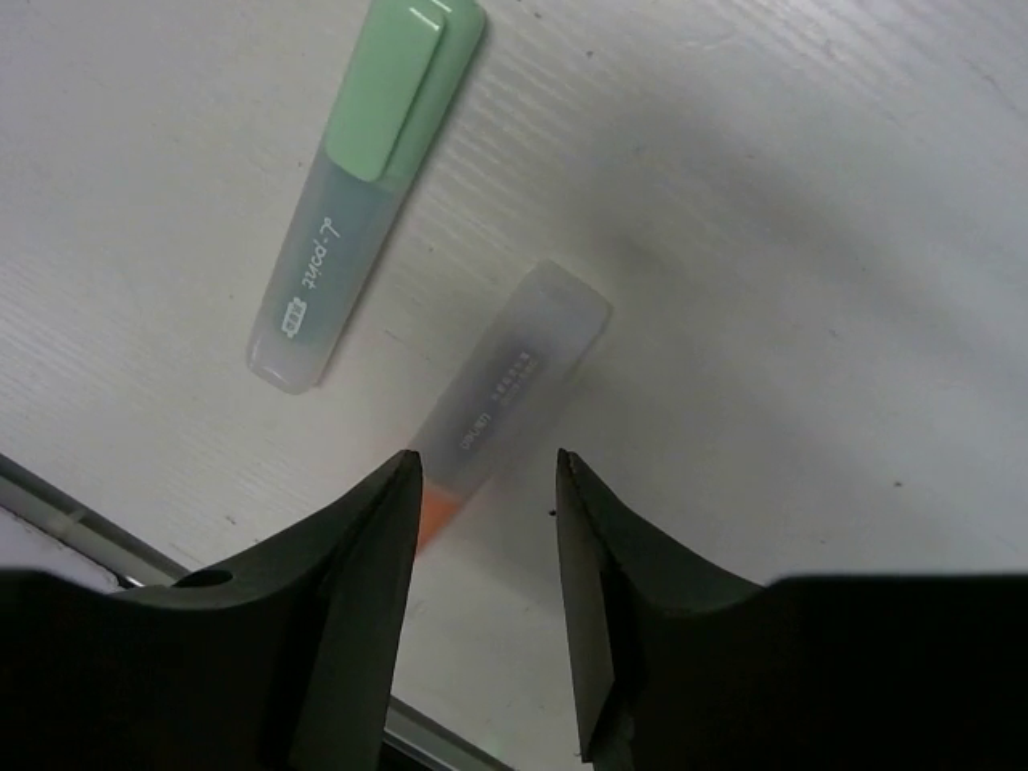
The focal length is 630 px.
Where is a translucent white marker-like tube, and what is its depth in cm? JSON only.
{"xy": [551, 320], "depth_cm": 17.1}
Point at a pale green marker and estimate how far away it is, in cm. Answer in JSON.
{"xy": [415, 44], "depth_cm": 13.5}
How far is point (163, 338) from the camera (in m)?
0.207
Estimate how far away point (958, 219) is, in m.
0.140
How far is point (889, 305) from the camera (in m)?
0.152
